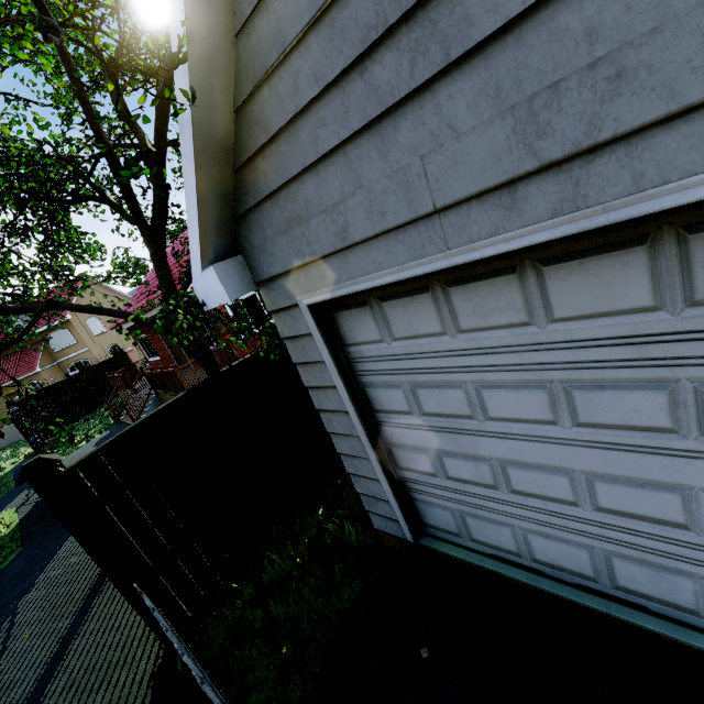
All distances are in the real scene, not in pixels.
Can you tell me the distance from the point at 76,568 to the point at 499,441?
7897 mm

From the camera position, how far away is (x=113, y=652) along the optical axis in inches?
170

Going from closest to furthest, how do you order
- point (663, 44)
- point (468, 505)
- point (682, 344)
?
point (663, 44) → point (682, 344) → point (468, 505)

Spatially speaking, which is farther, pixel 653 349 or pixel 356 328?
pixel 356 328

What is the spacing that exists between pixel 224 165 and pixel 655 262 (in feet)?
8.08

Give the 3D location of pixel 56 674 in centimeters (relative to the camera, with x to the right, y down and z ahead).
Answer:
(-365, 399, 435)

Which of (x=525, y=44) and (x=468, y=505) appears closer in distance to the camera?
(x=525, y=44)

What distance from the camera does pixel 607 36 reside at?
1.12 meters

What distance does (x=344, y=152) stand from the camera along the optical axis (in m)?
1.88

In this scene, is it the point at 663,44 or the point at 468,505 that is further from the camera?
the point at 468,505

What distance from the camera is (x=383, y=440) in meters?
3.10

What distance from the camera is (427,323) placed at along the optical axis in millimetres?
2215

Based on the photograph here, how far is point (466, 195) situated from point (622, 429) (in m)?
1.41

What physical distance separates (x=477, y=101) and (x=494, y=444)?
1.93 meters

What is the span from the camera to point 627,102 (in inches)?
45.1

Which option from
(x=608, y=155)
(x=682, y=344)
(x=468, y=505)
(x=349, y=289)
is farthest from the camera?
(x=468, y=505)

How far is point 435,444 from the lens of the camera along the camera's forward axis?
2.71m

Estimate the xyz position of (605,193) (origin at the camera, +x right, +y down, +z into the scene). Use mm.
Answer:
(926, -581, 1286)

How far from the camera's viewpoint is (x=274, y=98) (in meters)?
1.98

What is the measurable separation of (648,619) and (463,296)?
7.65 ft

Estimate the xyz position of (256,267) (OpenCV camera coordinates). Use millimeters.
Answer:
(-757, -670, 2801)

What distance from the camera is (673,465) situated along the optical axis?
1.72m

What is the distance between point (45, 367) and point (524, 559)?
38384 millimetres
